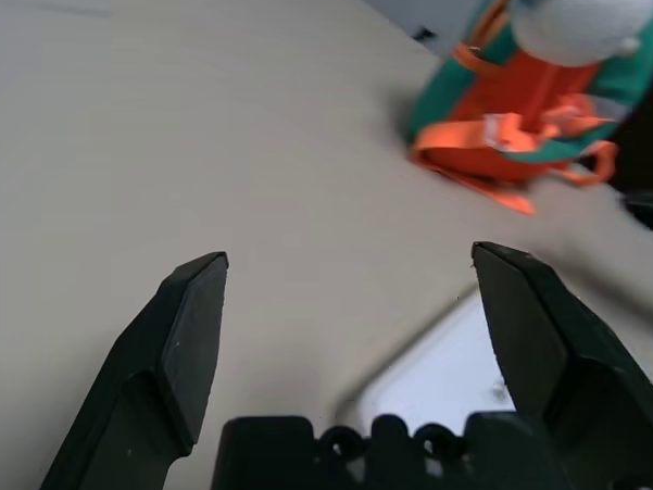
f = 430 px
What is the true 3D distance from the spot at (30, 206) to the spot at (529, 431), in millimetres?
208 millimetres
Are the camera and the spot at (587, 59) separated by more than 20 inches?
No
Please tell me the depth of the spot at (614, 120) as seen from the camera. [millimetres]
384 millimetres
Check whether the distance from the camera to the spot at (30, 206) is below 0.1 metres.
No
